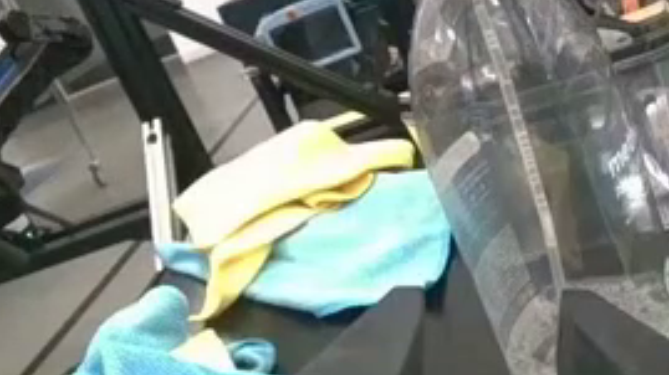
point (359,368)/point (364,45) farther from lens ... Point (364,45).
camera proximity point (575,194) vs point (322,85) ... Point (575,194).
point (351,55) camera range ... 2666mm.
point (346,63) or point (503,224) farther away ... Point (346,63).
